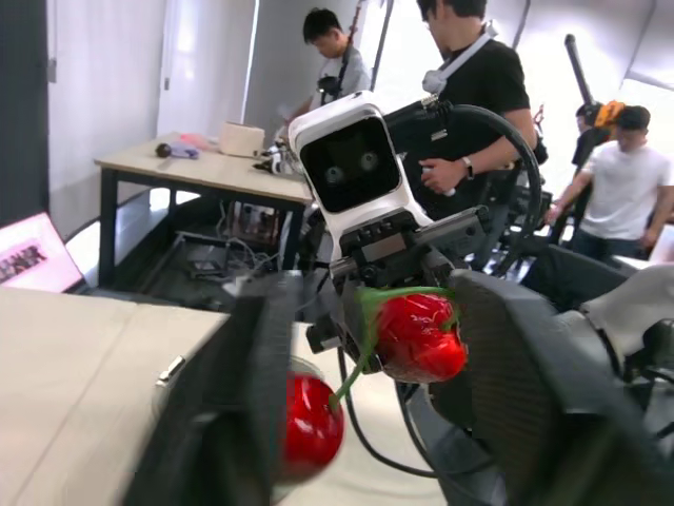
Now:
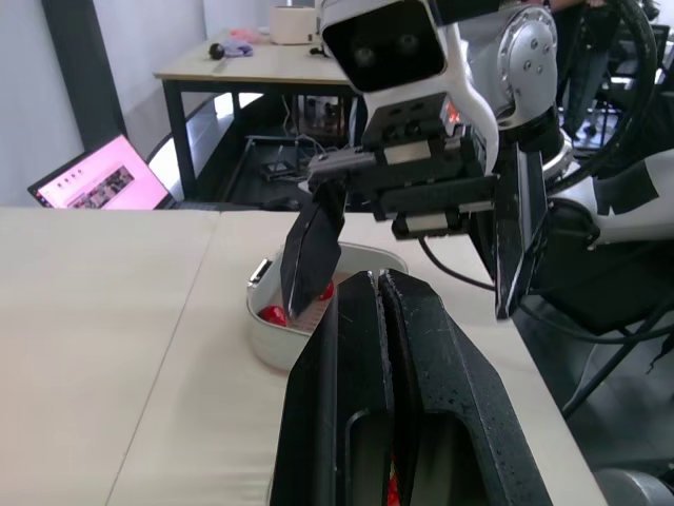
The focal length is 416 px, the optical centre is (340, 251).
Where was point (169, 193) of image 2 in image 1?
[82, 277]
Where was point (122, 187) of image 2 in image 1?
[31, 265]
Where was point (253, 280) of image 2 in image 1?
[163, 379]
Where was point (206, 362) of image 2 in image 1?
[90, 468]
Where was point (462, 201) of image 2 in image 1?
hidden
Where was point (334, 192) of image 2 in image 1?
moved
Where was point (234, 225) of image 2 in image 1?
[150, 318]
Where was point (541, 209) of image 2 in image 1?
hidden
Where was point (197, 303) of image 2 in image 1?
[93, 398]
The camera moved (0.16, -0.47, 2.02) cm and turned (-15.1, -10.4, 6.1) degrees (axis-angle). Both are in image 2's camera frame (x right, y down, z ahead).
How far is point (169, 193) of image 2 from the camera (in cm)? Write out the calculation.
Same point in image 1: (82, 277)
Lens distortion: small
Without the rotation = (82, 277) rotated by (15.1, 10.4, -6.1) degrees = (173, 190)
Disparity in x = 173 - 169 = 4 px, too small to triangulate
Depth ≈ 107.1 cm
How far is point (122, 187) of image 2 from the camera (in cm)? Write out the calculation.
Same point in image 1: (31, 265)
Lens distortion: small
Without the rotation = (31, 265) rotated by (15.1, 10.4, -6.1) degrees = (129, 185)
Disparity in x = 129 - 122 = 7 px, too small to triangulate
Depth ≈ 95.3 cm
